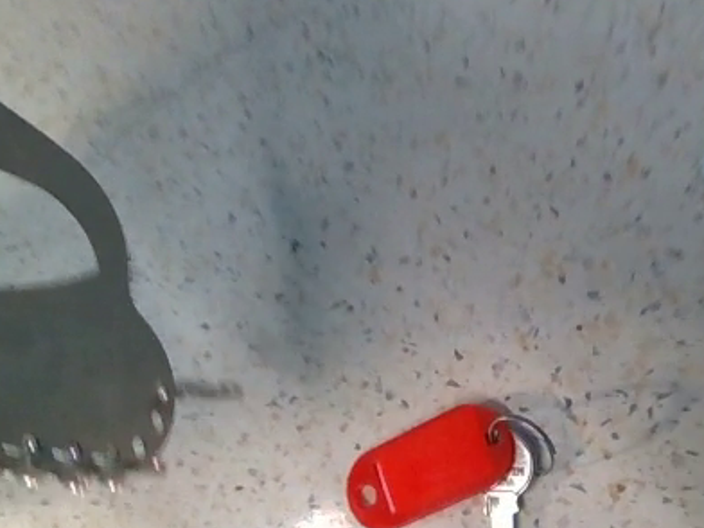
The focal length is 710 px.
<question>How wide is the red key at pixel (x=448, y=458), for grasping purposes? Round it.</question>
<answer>2 centimeters.</answer>
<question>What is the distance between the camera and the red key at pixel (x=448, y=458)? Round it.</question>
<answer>18 centimeters.</answer>
